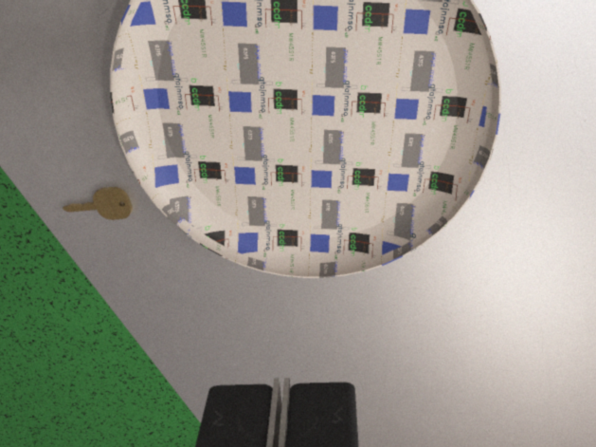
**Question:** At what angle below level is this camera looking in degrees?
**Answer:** 56

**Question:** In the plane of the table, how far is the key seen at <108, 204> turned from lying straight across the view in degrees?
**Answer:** 9

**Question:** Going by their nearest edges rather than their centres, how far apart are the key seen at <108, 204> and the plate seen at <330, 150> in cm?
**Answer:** 2.8

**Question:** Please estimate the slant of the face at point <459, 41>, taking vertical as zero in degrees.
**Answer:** 67

